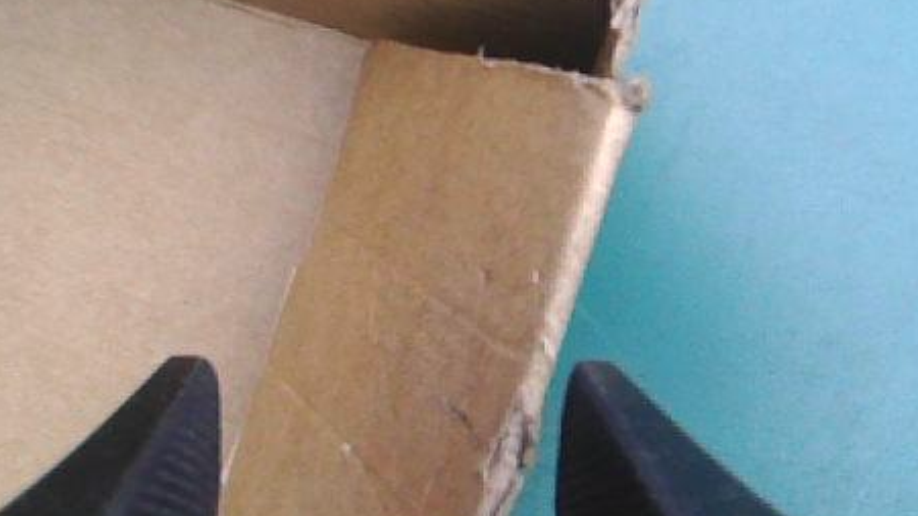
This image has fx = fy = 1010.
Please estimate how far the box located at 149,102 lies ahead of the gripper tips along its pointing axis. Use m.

I'd say 0.161m.

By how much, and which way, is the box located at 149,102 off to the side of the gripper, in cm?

Just about 6.4cm to the left.

